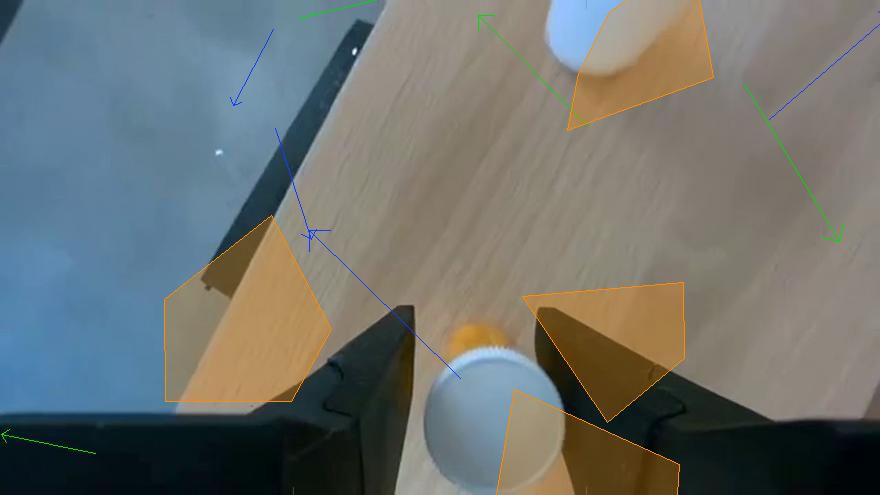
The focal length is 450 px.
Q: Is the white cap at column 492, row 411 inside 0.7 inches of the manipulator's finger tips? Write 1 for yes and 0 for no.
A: 0
